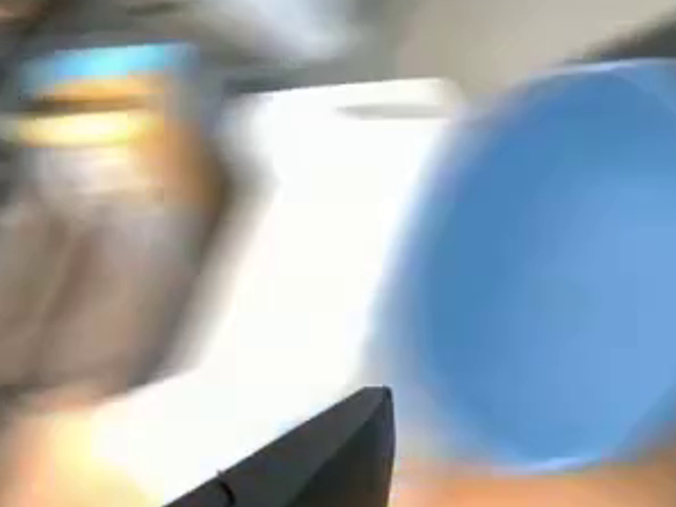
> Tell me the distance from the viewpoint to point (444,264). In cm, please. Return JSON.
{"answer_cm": 30.0}
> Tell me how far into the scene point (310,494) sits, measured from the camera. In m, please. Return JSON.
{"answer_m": 0.073}
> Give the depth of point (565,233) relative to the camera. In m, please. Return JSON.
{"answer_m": 0.305}
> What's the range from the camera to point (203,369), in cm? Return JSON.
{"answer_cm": 42.4}
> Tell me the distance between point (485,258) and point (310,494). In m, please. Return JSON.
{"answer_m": 0.242}
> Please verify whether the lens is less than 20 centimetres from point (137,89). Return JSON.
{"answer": false}
